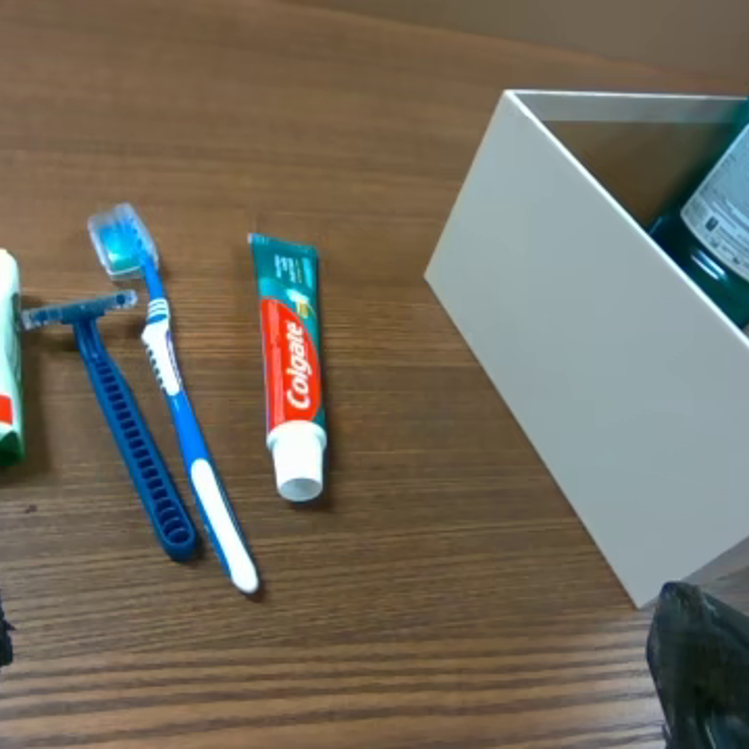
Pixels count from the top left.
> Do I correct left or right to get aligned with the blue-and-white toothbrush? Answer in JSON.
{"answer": "left"}
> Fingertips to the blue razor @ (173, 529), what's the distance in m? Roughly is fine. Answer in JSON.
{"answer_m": 0.14}
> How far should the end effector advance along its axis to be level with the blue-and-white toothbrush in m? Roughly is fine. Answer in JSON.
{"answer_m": 0.23}
